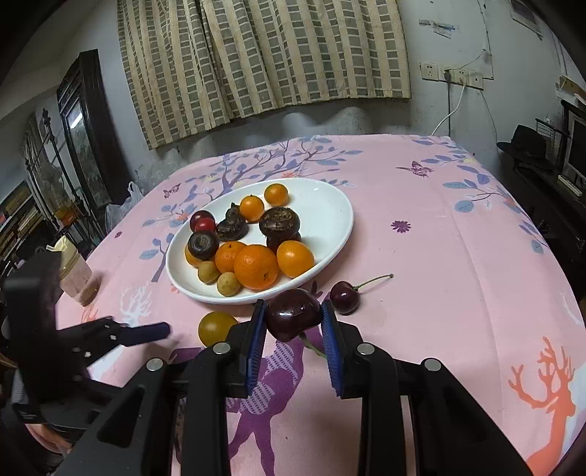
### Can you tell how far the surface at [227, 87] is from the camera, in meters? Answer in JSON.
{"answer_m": 0.759}

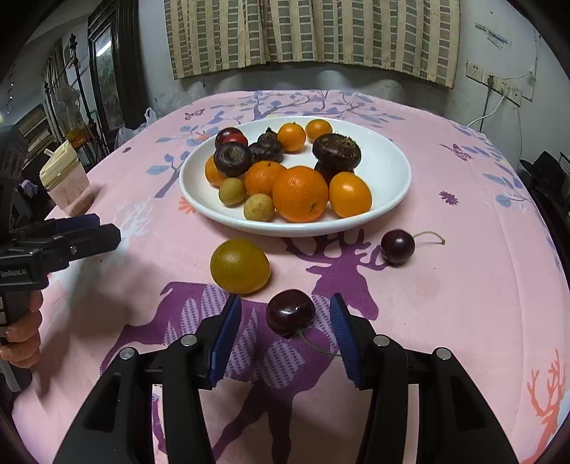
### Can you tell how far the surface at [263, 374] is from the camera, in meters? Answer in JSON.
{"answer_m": 0.116}

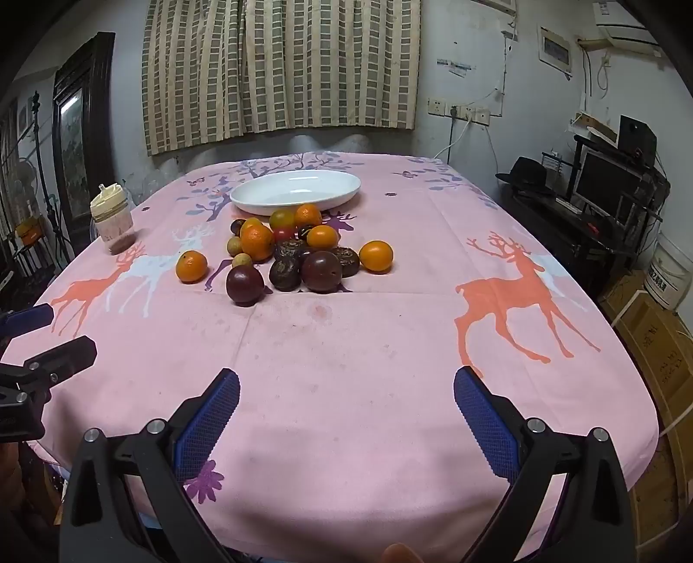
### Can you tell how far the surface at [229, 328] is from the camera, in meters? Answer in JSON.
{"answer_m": 0.231}

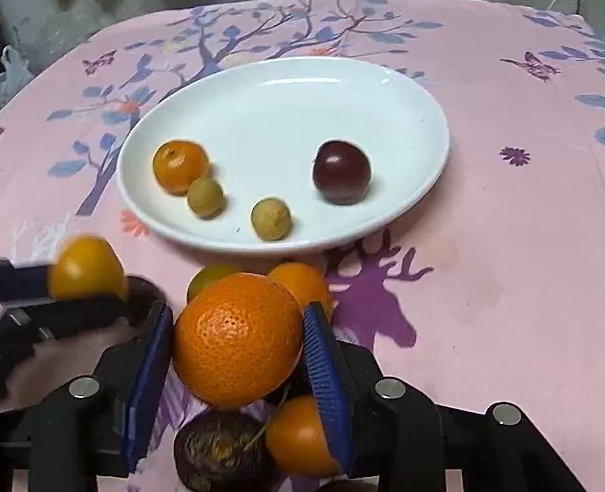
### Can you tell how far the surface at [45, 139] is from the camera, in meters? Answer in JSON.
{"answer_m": 0.389}

